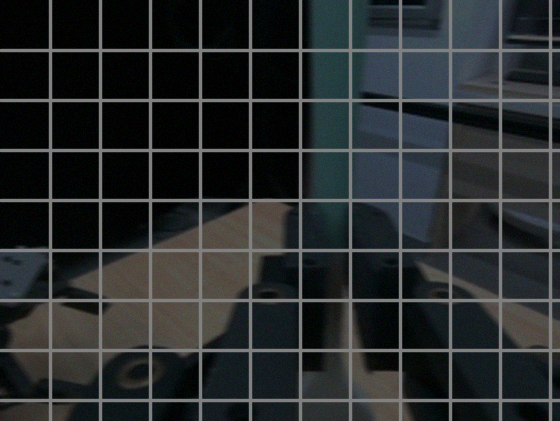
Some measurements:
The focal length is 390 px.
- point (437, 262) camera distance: 1.63 m
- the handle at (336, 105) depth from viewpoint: 0.08 m
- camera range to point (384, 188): 1.69 m
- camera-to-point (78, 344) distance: 0.46 m
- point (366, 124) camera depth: 1.64 m
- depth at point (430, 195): 1.54 m
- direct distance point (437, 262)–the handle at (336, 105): 1.71 m
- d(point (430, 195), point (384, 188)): 0.21 m
